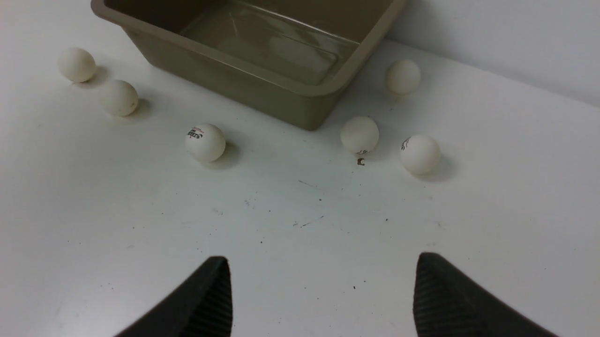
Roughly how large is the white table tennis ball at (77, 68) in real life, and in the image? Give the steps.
True span: about 3.9 cm
Opposite edges: (77, 47), (77, 82)
Span in pixels = 82 - 47 = 35 px
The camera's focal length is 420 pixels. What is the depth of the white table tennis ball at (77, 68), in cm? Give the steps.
Depth = focal length * true span / span in pixels = 420 * 3.9 / 35 = 46.8 cm
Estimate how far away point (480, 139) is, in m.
0.47
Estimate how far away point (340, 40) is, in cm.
56.8
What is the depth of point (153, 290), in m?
0.37
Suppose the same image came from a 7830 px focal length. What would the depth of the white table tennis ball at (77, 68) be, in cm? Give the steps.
Depth = focal length * true span / span in pixels = 7830 * 3.9 / 35 = 872.5 cm
